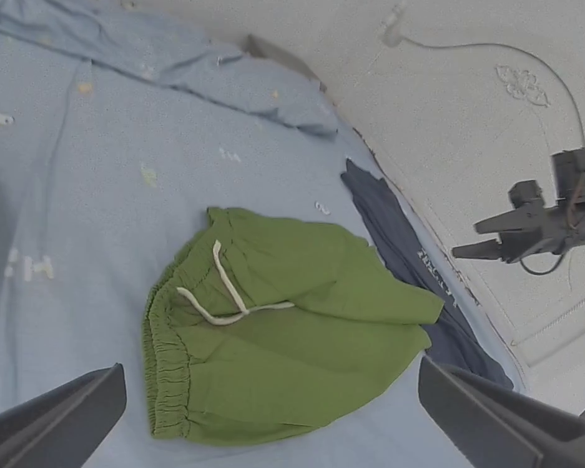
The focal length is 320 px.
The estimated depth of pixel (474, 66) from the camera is 0.96 m.
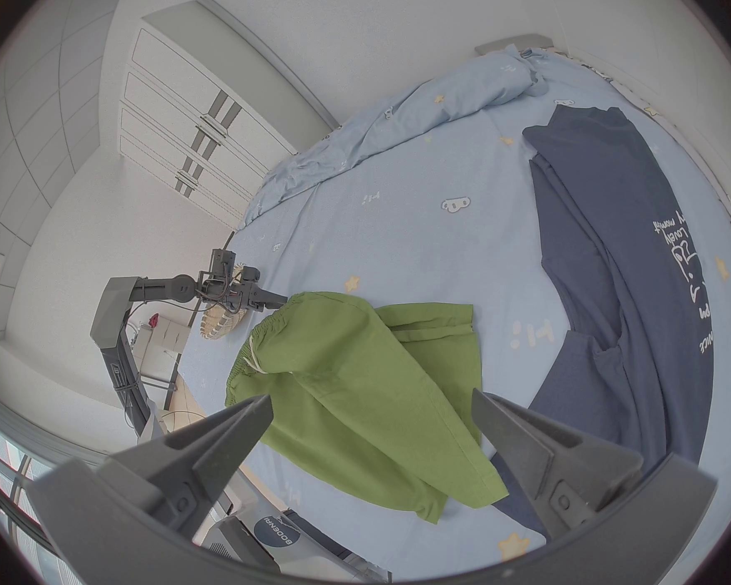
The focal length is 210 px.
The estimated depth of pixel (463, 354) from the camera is 0.23 m.
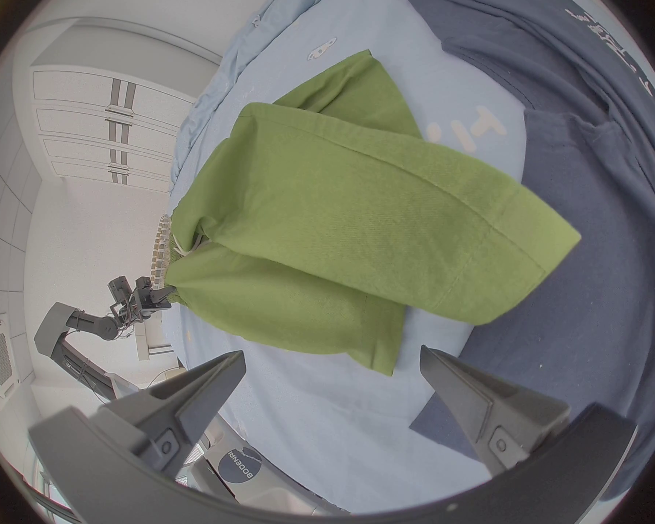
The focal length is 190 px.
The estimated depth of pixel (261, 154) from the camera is 0.17 m.
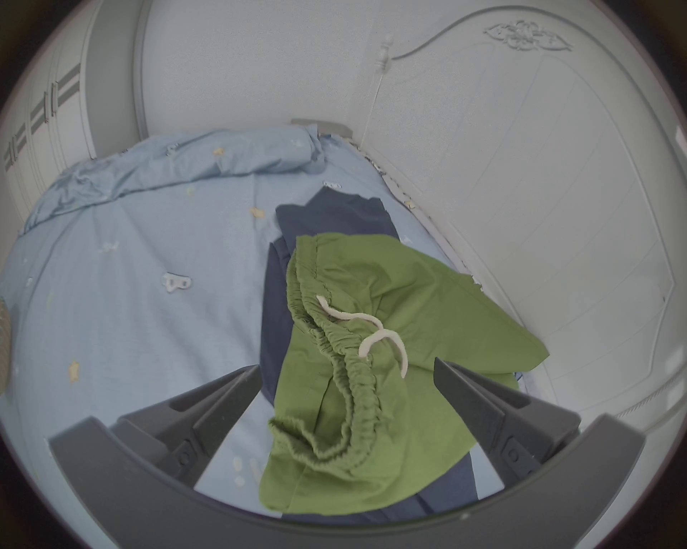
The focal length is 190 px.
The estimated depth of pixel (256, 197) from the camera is 0.37 m.
